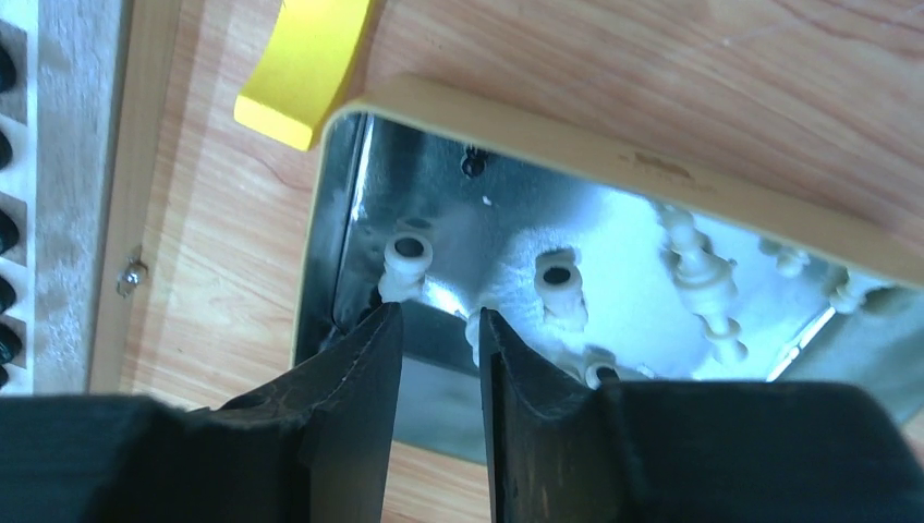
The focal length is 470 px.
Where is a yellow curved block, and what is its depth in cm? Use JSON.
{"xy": [290, 97], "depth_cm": 14.2}
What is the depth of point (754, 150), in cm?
15.5
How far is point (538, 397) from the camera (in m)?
0.077
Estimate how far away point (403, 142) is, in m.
0.160
